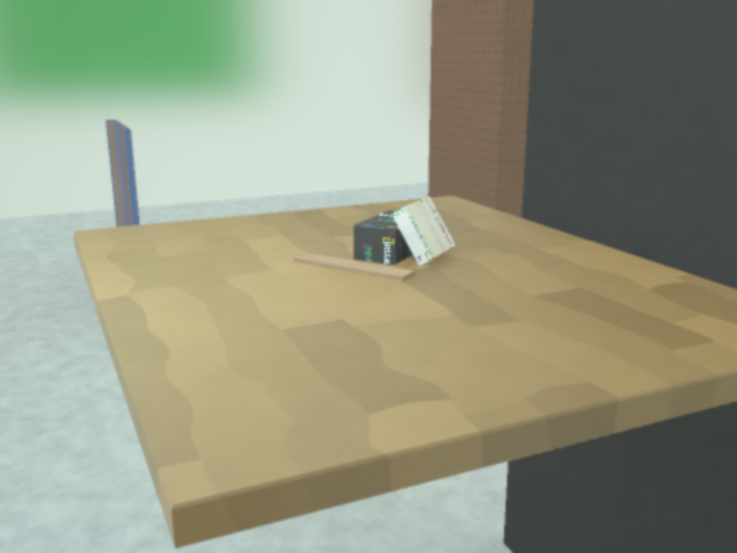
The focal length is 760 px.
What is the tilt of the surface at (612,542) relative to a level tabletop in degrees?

90

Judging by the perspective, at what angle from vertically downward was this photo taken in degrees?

73

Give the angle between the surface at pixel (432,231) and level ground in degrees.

58

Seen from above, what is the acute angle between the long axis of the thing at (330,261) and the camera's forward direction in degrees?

58

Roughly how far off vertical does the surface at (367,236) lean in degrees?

0

